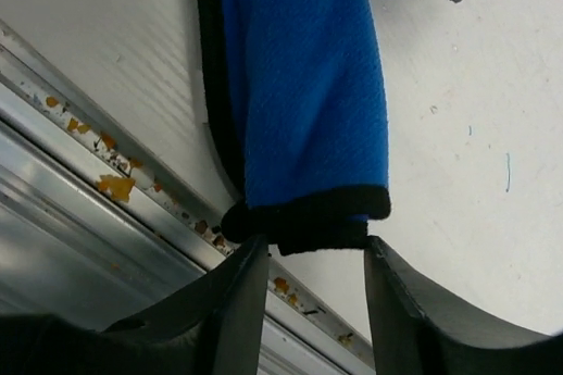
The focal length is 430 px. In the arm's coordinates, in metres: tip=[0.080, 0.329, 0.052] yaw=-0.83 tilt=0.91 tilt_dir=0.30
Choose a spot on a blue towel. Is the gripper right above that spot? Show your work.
Blue towel: pixel (304, 112)
Where the gripper would land: (315, 246)
Offset right in the image: about -0.008 m
Offset up in the image: about 0.045 m
Image right, in the arm's axes = (cos(yaw), sin(yaw)) = (cos(-0.83), sin(-0.83)) = (0.675, -0.738)
Image up, in the arm's axes = (-sin(yaw), cos(yaw)) = (0.738, 0.675)
Move = offset right * image right + offset up * image up = -0.008 * (0.675, -0.738) + 0.045 * (0.738, 0.675) = (0.028, 0.036) m
Goal = tip + move = (0.080, 0.329) + (0.028, 0.036) = (0.108, 0.365) m
Length of the move = sqrt(0.028^2 + 0.036^2) = 0.046 m
Lined up (within 0.02 m)? 0.046 >= 0.02, so no
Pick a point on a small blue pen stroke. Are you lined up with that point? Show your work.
Small blue pen stroke: pixel (508, 152)
Where the gripper would land: (315, 246)
Offset right in the image: about 0.158 m
Offset up in the image: about 0.035 m
Image right, in the arm's axes = (cos(yaw), sin(yaw)) = (cos(-0.83), sin(-0.83)) = (0.675, -0.738)
Image up, in the arm's axes = (-sin(yaw), cos(yaw)) = (0.738, 0.675)
Move = offset right * image right + offset up * image up = 0.158 * (0.675, -0.738) + 0.035 * (0.738, 0.675) = (0.132, -0.093) m
Goal = tip + move = (0.080, 0.329) + (0.132, -0.093) = (0.212, 0.236) m
Length of the move = sqrt(0.132^2 + (-0.093)^2) = 0.161 m
Lined up (within 0.02 m)? 0.161 >= 0.02, so no
